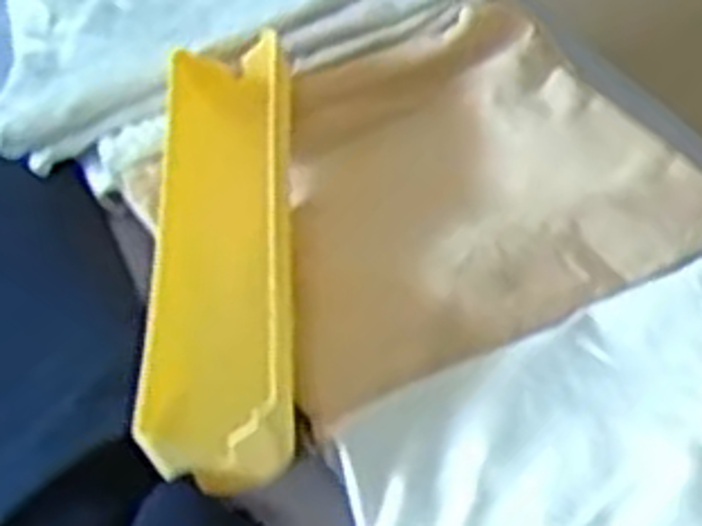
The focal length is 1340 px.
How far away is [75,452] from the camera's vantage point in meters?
0.54

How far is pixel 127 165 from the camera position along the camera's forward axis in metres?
0.71

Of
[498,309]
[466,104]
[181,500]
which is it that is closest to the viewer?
[181,500]

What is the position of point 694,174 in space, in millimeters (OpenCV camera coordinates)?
(168, -44, 642)

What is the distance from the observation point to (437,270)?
0.61 m

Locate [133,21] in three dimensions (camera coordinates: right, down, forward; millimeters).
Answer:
(-115, -131, 757)

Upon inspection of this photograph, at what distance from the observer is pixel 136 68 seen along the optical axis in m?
0.72

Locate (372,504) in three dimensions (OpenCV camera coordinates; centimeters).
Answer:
(0.9, 9.8, 54.4)

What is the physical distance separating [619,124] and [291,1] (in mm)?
184

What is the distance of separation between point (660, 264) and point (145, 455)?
251 mm

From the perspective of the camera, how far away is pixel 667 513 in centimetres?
50.8

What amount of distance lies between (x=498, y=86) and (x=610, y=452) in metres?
0.24

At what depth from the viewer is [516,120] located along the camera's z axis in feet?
2.27

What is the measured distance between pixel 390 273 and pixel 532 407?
0.10 m

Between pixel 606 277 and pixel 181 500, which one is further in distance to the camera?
pixel 606 277

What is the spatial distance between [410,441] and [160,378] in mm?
104

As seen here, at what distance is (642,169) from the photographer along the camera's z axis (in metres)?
0.64

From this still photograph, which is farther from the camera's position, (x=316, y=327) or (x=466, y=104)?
(x=466, y=104)

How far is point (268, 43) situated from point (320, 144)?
0.07 m

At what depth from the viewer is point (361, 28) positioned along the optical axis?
0.73 metres

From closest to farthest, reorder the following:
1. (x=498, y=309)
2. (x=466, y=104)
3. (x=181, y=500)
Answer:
(x=181, y=500) → (x=498, y=309) → (x=466, y=104)

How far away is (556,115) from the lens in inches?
27.04
